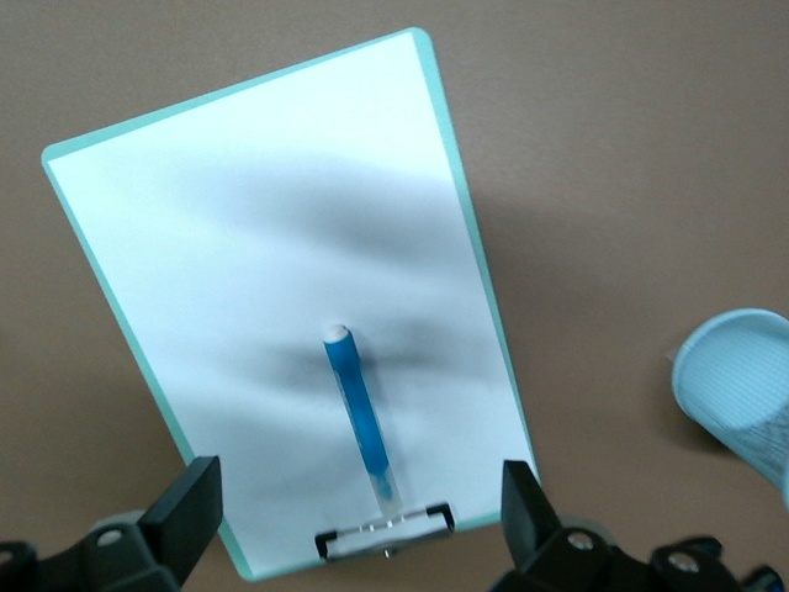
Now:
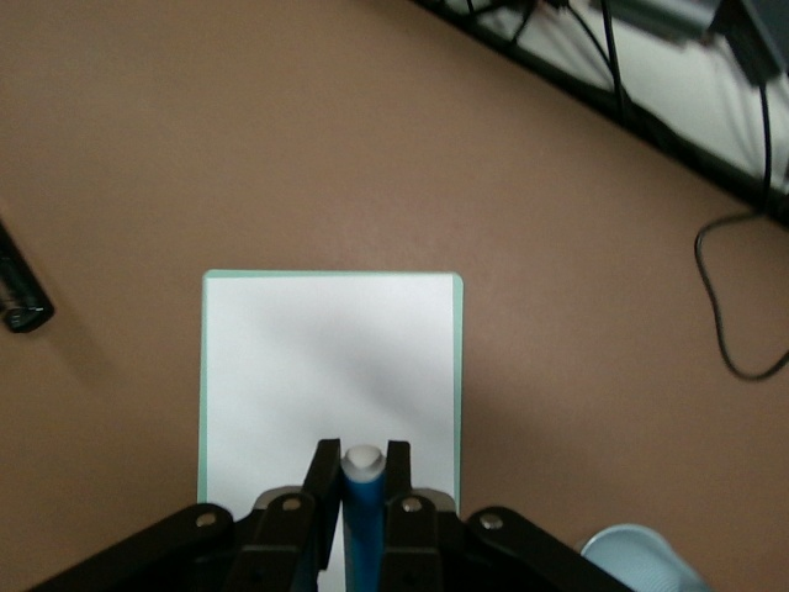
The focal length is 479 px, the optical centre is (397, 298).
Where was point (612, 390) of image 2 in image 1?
[685, 136]
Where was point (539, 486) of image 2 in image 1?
[607, 299]
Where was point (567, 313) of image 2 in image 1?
[600, 37]
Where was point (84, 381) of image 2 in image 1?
out of view
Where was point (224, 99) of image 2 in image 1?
out of view
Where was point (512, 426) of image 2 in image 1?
[554, 231]
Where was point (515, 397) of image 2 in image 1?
[550, 190]
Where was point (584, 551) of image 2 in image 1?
[682, 359]
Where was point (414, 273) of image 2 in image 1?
[351, 47]
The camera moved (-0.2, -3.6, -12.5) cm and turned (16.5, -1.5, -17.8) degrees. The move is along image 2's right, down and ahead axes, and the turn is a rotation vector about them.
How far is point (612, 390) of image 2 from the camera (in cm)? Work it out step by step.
Same point in image 1: (685, 136)
Lens distortion: small
Without the rotation = (685, 136) rotated by (-16.5, 1.5, 17.8) degrees = (709, 371)
Shift in x = 709 - 612 = 97 px
Pixels from centre = 709 - 397 = 312 px
Depth = (focal length * move right - pixels from centre * move ahead) / shift = (479 * (-0.2) - 312 * (-12.5)) / 97 = (-95.8 - (-3900)) / 97 = 3804.2 / 97 = 39.2 cm
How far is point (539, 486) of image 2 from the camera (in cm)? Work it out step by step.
Same point in image 1: (607, 299)
Lens distortion: small
Without the rotation = (607, 299) rotated by (-16.5, 1.5, 17.8) degrees = (603, 513)
Shift in x = 603 - 539 = 64 px
Pixels from centre = 603 - 397 = 206 px
Depth = (focal length * move right - pixels from centre * move ahead) / shift = (479 * (-0.2) - 206 * (-12.5)) / 64 = (-95.8 - (-2575)) / 64 = 2479.2 / 64 = 38.7 cm
